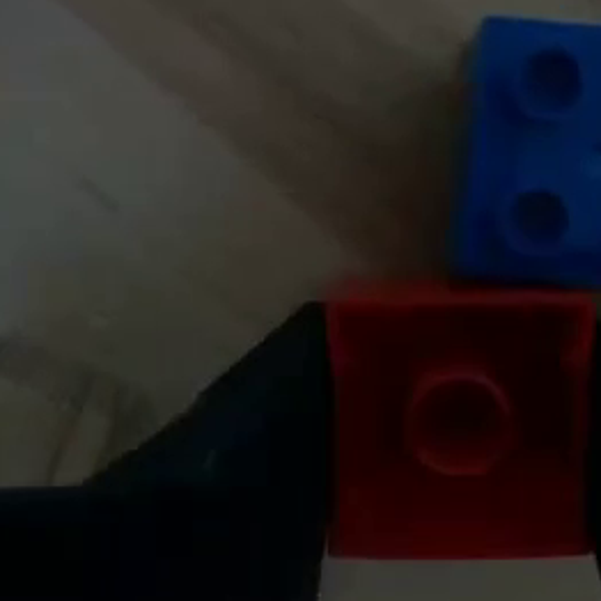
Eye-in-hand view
For the red block at (459, 361), the stationary target, which direction must the blue brick at (588, 212) be moved horizontally in the image?
[A] left
[B] right
Answer: A
With fingers that open to 1.4 centimetres, is the red block at (459, 361) too wide for the gripper to close around it?
[A] No
[B] Yes
Answer: B
Which way does the red block at (459, 361) have to go in the picture to reach the blue brick at (588, 212)? Up or down?
[A] down
[B] up
Answer: B
